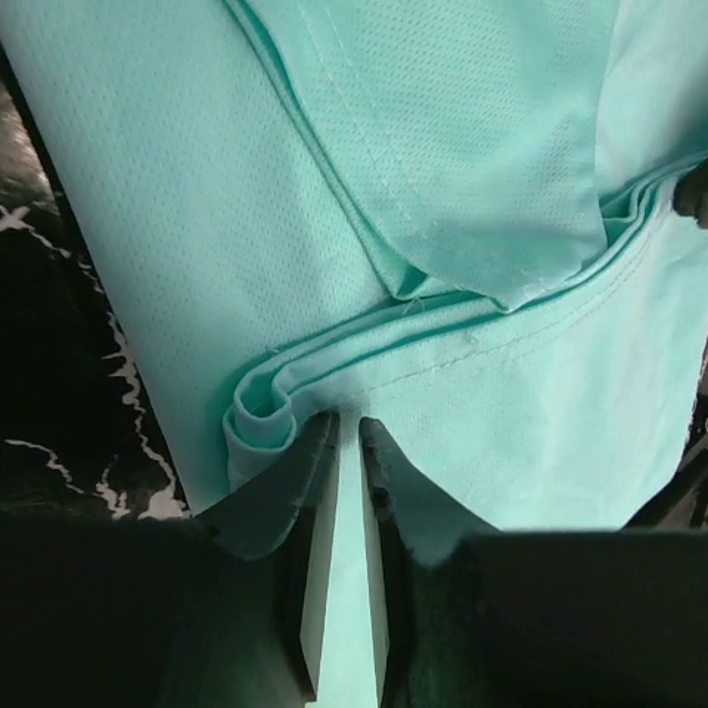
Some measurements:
How far should the end effector advance along its axis to be level with the teal cloth at column 387, row 210?
3.0 cm
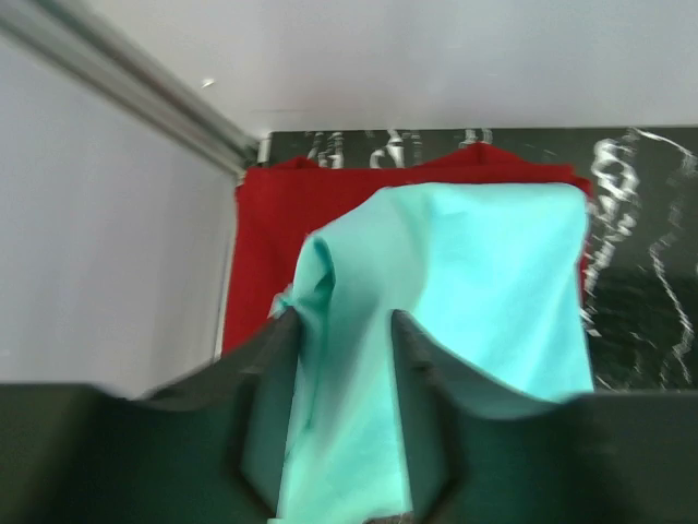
How far should the end effector advance along its axis to be level with the cloth at column 287, row 201?
17.2 cm
